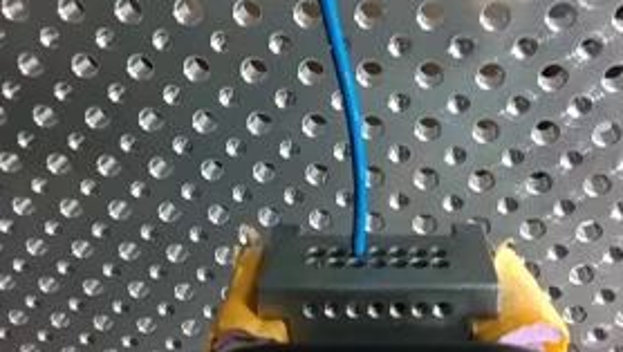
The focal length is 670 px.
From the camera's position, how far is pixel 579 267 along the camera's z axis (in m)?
0.255

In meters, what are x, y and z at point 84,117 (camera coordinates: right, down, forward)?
(-0.083, -0.021, 0.256)

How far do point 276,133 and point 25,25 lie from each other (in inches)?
3.63

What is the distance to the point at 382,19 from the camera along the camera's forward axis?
0.218 m

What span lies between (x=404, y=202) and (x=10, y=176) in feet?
0.506

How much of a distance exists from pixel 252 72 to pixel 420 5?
0.063 m

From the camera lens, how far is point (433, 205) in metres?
0.248

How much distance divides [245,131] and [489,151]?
0.288ft

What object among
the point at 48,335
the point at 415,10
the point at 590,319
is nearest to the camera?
the point at 415,10

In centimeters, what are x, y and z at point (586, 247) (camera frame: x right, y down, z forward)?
(10.3, 2.7, 24.6)

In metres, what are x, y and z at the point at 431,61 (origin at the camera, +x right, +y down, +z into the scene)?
(0.040, -0.038, 0.222)

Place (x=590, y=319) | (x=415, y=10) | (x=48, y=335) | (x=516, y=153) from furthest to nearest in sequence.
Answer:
(x=48, y=335)
(x=590, y=319)
(x=516, y=153)
(x=415, y=10)

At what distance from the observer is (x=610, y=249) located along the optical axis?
0.249 meters

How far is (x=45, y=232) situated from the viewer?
287 millimetres

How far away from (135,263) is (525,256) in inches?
6.25

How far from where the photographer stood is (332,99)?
235 millimetres

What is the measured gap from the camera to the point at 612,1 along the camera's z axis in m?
0.202

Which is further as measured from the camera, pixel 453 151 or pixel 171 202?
pixel 171 202

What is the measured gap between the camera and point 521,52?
21.6 centimetres

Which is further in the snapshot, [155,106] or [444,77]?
[155,106]

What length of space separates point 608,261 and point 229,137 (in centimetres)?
15.0

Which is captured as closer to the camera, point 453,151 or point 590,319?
point 453,151

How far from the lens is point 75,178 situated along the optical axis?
0.887 feet
